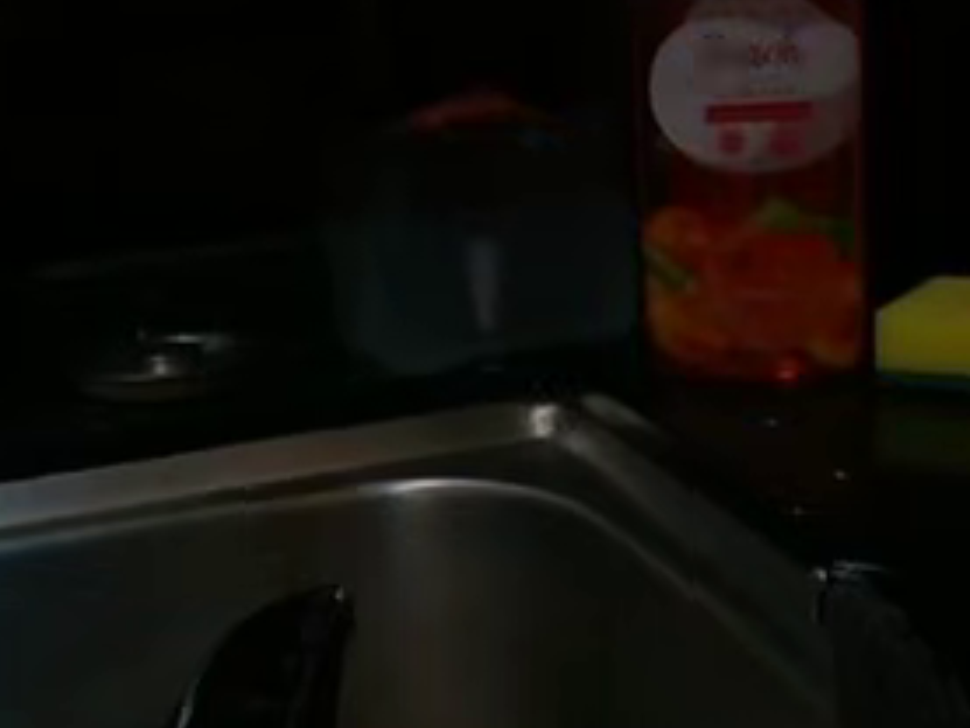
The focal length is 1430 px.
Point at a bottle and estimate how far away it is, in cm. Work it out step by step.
Position in the image: (754, 152)
Edges: (644, 5), (861, 1)
Span in pixels = sqrt((861 - 644)**2 + (5 - 1)**2) = 217 px
Physical span ~ 8.3 cm
Distance = focal length * physical span / span in pixels = 1430 * 8.3 / 217 = 54.7 cm
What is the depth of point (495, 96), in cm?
64.9
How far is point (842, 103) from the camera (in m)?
0.558
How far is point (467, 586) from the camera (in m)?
0.614
